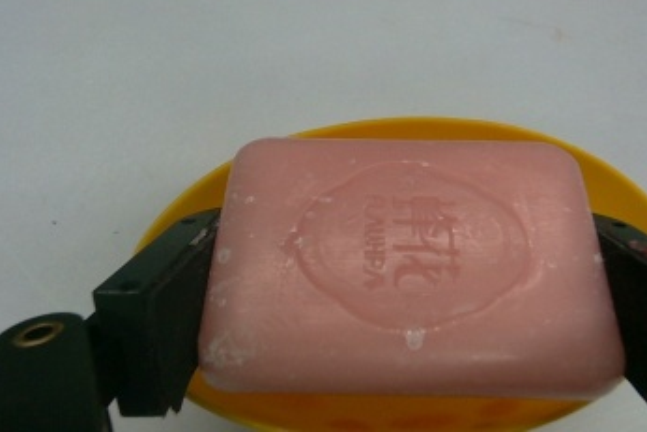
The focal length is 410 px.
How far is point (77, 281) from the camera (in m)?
0.144
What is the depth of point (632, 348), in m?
0.072
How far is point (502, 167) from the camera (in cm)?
8.4
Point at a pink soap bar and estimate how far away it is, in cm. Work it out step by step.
Pixel: (408, 277)
Edge pixels: (213, 263), (602, 271)
Apparent size = √((602 - 213)² + (271 - 263)²) = 389 px
Actual size ≈ 7.4 cm
Distance = focal length × actual size / apparent size = 410 × 7.4 / 389 = 7.8 cm
